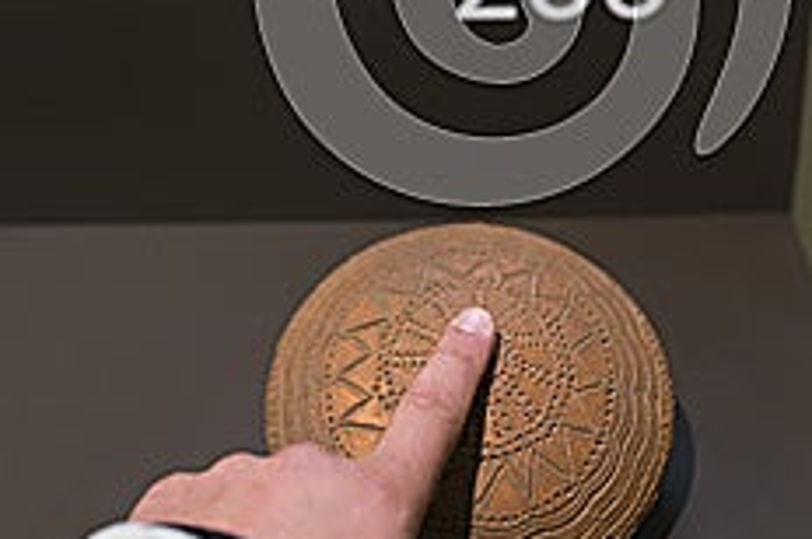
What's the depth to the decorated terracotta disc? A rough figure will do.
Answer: 112 cm.
